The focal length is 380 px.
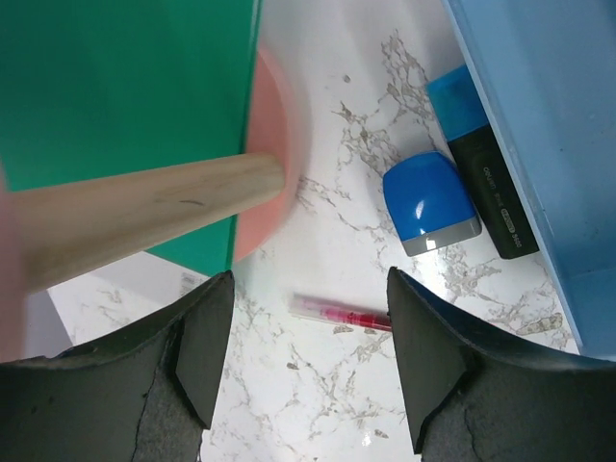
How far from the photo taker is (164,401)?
80 millimetres

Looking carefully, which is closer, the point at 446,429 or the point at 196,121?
the point at 446,429

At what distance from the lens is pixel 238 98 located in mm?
220

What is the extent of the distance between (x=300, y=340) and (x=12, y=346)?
213 mm

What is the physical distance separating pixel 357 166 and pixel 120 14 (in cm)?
17.7

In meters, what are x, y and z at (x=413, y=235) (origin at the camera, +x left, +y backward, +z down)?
(-0.056, -0.212, 0.002)

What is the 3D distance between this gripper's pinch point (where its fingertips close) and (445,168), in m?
0.10

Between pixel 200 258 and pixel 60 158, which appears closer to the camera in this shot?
pixel 200 258

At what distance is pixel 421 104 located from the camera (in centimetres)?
21.2

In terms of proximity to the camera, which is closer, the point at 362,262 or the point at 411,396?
the point at 411,396

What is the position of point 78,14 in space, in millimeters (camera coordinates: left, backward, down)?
(156, -248, -144)

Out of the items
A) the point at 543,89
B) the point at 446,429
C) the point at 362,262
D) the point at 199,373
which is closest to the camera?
the point at 446,429

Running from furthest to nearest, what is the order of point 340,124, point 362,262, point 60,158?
1. point 60,158
2. point 362,262
3. point 340,124

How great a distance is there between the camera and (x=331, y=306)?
0.896 ft

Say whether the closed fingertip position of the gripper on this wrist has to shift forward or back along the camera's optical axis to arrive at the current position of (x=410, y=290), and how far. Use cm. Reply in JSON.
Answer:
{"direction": "back", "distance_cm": 3.2}

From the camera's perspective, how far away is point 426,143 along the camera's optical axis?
0.712ft

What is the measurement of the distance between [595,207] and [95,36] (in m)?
0.32

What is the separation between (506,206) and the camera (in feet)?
0.65

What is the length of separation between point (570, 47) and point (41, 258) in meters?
0.23

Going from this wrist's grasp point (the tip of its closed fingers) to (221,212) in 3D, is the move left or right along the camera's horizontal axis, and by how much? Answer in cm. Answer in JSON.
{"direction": "left", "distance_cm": 4.1}

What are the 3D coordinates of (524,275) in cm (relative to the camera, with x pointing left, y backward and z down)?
(-12.1, -21.6, 2.5)

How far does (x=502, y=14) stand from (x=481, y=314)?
16.6 centimetres

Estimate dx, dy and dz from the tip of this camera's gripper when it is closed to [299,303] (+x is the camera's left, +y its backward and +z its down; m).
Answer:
(0.009, -0.136, 0.035)

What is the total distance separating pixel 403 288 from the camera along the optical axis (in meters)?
0.12

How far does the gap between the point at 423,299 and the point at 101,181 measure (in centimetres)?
11.5

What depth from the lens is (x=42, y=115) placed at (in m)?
0.29

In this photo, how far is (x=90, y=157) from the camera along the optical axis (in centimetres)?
27.8
